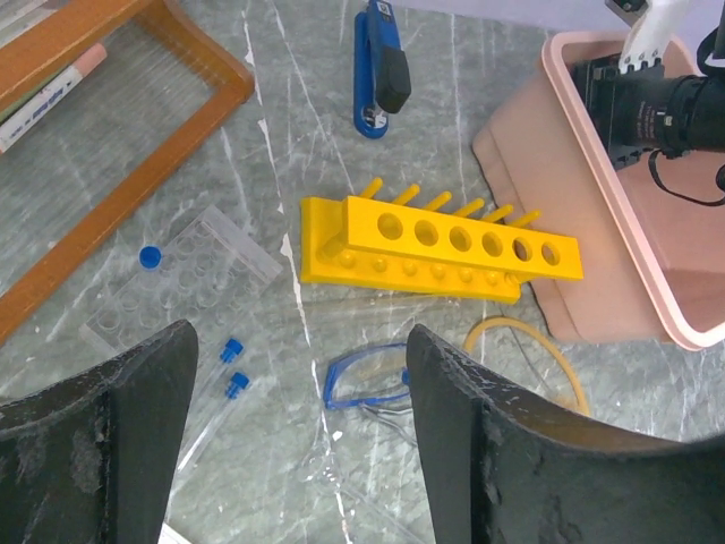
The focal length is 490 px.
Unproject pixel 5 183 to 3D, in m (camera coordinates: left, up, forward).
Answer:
(0.264, 0.066, 0.337)

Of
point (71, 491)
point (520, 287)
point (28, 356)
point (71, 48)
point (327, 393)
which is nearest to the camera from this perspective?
point (71, 491)

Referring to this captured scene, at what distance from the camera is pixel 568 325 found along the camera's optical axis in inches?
19.63

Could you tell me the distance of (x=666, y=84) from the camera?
41.2 cm

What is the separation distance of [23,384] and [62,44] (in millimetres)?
222

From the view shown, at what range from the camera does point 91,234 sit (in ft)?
1.099

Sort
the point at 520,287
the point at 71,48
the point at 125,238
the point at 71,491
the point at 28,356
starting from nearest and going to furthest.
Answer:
the point at 71,491
the point at 71,48
the point at 28,356
the point at 125,238
the point at 520,287

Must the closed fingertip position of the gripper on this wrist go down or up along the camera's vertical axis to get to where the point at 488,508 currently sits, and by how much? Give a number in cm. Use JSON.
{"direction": "down", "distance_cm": 1.9}

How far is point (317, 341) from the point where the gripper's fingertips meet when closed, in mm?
270

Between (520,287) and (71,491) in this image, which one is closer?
(71,491)

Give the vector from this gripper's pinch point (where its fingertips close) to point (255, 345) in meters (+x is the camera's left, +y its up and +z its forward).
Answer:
(0.068, -0.041, 0.241)

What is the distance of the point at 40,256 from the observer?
334mm

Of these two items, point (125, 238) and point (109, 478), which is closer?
point (109, 478)

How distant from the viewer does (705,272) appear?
1.826 feet

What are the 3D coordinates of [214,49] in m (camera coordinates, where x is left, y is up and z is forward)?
(0.126, 0.189, 0.404)

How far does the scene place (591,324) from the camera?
0.470m

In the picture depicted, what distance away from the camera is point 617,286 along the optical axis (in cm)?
43.1

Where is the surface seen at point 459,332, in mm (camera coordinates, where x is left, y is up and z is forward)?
(-93, -59, 483)

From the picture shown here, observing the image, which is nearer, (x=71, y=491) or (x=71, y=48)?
(x=71, y=491)

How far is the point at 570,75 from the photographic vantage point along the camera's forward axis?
0.451m

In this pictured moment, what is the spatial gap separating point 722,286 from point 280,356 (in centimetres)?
45.9

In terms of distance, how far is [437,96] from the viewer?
0.562 meters

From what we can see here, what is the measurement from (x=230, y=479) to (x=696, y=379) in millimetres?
566

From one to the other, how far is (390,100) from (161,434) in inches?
16.01

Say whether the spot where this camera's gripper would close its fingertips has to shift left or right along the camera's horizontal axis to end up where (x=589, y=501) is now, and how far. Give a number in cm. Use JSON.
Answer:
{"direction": "right", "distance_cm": 4.3}

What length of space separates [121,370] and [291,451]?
0.306 meters

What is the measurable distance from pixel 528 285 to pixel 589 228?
11.3 cm
